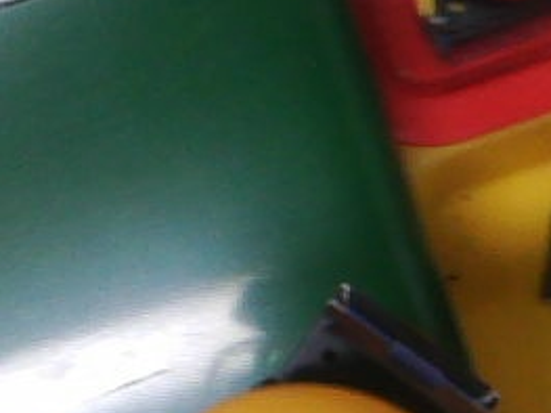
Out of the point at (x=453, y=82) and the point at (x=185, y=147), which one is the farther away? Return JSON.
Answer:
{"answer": "point at (x=453, y=82)"}
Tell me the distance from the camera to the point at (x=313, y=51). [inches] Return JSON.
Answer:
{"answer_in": 9.9}
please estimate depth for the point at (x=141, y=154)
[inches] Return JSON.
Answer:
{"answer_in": 9.9}
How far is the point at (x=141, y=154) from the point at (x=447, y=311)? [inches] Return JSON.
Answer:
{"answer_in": 3.3}
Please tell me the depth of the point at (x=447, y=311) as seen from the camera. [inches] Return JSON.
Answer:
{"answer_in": 9.7}
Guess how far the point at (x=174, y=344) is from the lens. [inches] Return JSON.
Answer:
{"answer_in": 9.7}
